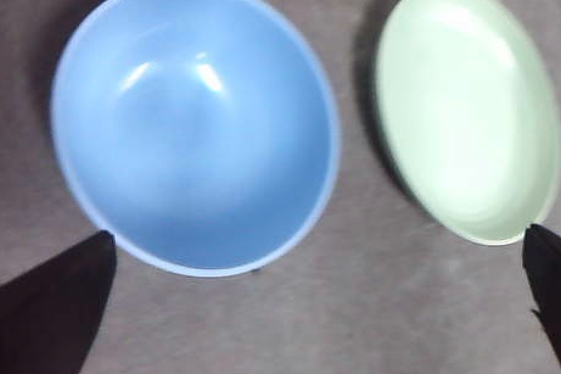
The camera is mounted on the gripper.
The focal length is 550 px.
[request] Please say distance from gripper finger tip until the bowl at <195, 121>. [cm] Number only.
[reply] 19.3
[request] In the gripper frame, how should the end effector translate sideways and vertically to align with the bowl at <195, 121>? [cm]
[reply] left 7.0 / down 4.0
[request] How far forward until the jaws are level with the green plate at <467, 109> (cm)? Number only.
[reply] 30.5
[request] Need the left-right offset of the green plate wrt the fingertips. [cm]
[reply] right 11.4
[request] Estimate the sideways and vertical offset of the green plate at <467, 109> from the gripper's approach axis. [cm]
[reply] right 11.4 / down 8.1
